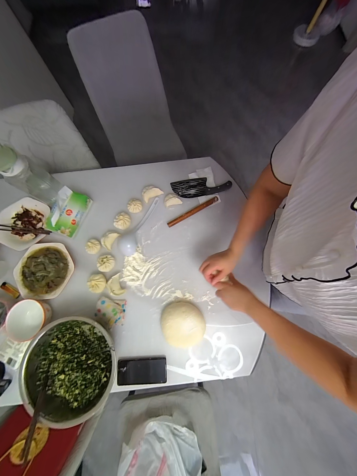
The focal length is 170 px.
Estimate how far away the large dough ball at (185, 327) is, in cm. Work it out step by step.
Endpoints: (182, 300), (182, 348)
Real size ≈ 16.1 cm
Size in the image = 348 − 300 = 48 px
Depth = focal length × real size ÷ size in the image = 170 × 16.1 ÷ 48 = 57.0 cm
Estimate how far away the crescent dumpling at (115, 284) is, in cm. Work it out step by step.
Endpoints: (112, 276), (118, 296)
Real size ≈ 7.5 cm
Size in the image = √((118 − 112)² + (296 − 276)²) = 21 px
Depth = focal length × real size ÷ size in the image = 170 × 7.5 ÷ 21 = 60.7 cm
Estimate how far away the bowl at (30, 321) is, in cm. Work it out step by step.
Endpoints: (45, 303), (11, 339)
Real size ≈ 16.5 cm
Size in the image = √((45 − 11)² + (339 − 303)²) = 50 px
Depth = focal length × real size ÷ size in the image = 170 × 16.5 ÷ 50 = 56.1 cm
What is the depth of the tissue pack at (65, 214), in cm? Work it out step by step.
Endpoints: (78, 192), (59, 233)
Real size ≈ 17.2 cm
Size in the image = √((78 − 59)² + (233 − 192)²) = 45 px
Depth = focal length × real size ÷ size in the image = 170 × 17.2 ÷ 45 = 65.0 cm
